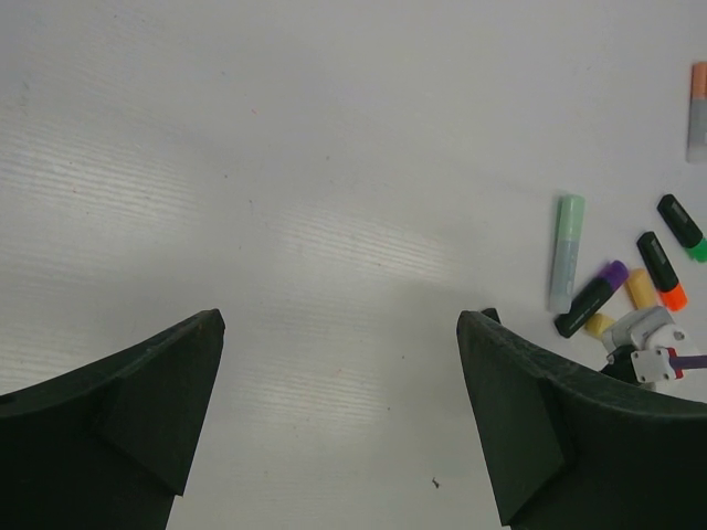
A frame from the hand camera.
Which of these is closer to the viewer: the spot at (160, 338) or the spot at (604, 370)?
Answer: The spot at (160, 338)
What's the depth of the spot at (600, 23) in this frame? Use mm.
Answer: About 440 millimeters
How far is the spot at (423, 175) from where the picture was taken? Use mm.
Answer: About 363 millimeters
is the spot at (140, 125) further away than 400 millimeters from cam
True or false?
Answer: False
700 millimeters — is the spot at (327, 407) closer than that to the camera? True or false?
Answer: True
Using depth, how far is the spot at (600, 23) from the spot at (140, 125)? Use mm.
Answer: About 453 millimeters
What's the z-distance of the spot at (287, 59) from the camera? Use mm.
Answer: About 309 millimeters
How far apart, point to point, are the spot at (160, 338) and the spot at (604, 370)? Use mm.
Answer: About 287 millimeters
